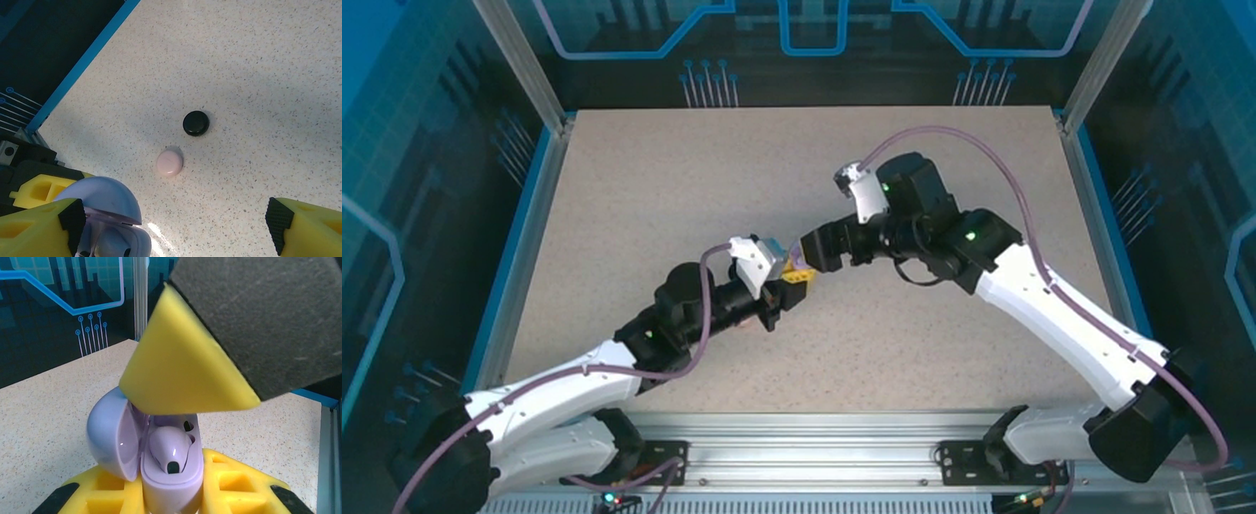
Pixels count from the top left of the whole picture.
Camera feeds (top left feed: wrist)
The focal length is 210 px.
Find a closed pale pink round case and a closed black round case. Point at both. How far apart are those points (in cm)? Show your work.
Closed pale pink round case: at (170, 162), depth ≈ 37.0 cm
Closed black round case: at (196, 123), depth ≈ 37.8 cm
Gap across the image ≈ 8.4 cm
Depth gap = 37.8 - 37.0 = 0.8 cm
Total distance = sqrt(gap across the image^2 + depth gap^2) = sqrt(8.4^2 + 0.8^2) = 8.4 cm
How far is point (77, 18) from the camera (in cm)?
60.7
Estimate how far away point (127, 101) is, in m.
0.49
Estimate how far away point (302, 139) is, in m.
0.32
